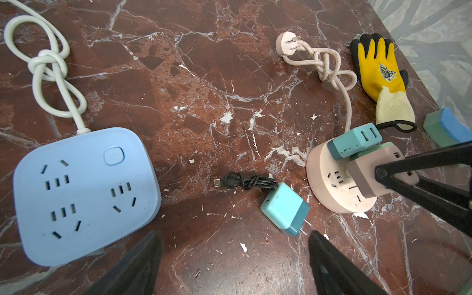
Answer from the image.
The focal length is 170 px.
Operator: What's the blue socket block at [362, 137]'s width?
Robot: ~2.7 centimetres.
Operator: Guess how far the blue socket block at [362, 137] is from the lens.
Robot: ~19.7 centimetres.
